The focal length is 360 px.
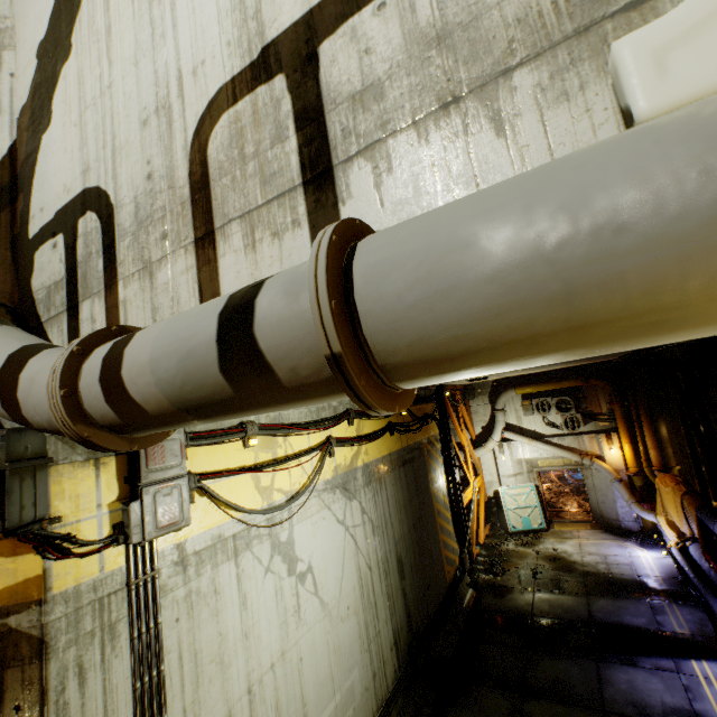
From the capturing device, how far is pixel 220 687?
4234 millimetres

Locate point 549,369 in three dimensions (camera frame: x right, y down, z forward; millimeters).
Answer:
(8475, 472, 15906)

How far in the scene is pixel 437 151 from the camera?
149 centimetres

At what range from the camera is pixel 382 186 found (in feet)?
5.27

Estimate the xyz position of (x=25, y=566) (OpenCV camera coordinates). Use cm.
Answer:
(-288, 180, 310)

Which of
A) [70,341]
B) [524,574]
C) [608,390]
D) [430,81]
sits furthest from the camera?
[608,390]

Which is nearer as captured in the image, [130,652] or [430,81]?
[430,81]

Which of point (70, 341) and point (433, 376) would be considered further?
point (70, 341)

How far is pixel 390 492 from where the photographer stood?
9.00m

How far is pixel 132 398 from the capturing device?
4.82 feet

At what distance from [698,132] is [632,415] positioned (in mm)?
18901

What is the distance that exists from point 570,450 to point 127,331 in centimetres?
1837

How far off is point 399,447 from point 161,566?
692 centimetres

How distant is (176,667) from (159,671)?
0.71 feet

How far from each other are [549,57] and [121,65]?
3.15 meters

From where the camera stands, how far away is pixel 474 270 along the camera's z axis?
813mm

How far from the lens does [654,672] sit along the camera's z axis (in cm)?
785

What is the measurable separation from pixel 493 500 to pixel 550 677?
9978 millimetres

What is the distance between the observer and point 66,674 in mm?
3090

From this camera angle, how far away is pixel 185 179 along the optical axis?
2303mm

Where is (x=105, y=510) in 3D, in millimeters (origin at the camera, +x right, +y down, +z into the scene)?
(-2528, 1519, 3588)

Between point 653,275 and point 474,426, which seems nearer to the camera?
point 653,275

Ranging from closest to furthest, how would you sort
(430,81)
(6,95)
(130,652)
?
(430,81) → (130,652) → (6,95)
